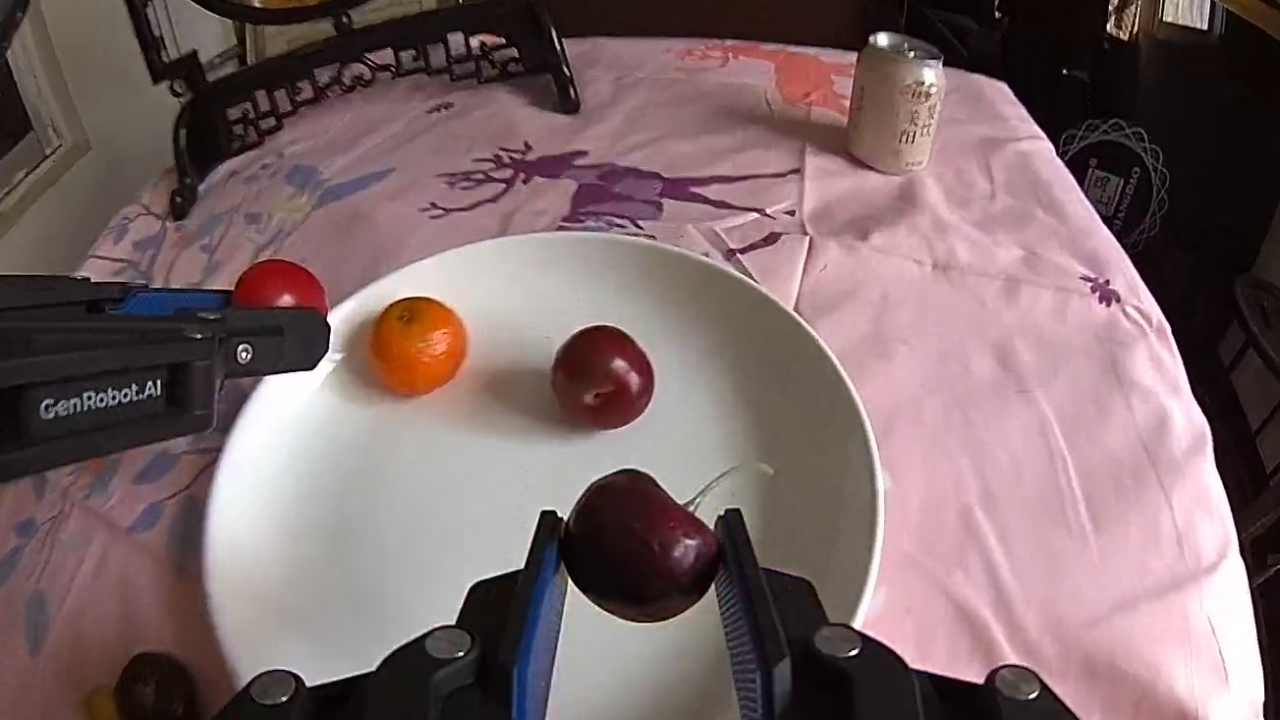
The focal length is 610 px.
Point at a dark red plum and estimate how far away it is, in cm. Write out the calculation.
Pixel: (602, 375)
Edge pixels: (578, 331), (625, 425)
Apparent size = √((625 - 578)² + (425 - 331)²) = 105 px
Actual size ≈ 4.0 cm
Distance = focal length × actual size / apparent size = 610 × 4.0 / 105 = 23.2 cm
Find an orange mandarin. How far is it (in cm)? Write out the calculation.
Pixel: (417, 344)
Edge pixels: (412, 296), (423, 395)
Apparent size = √((423 - 412)² + (395 - 296)²) = 100 px
Actual size ≈ 4.3 cm
Distance = focal length × actual size / apparent size = 610 × 4.3 / 100 = 26.2 cm
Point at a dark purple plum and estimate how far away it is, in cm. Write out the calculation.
Pixel: (641, 544)
Edge pixels: (577, 501), (696, 604)
Apparent size = √((696 - 577)² + (604 - 501)²) = 157 px
Actual size ≈ 3.0 cm
Distance = focal length × actual size / apparent size = 610 × 3.0 / 157 = 11.7 cm
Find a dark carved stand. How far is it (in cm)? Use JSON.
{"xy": [358, 68], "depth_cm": 45.7}
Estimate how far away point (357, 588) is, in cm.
20.1
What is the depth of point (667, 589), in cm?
10.5
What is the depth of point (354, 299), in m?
0.265
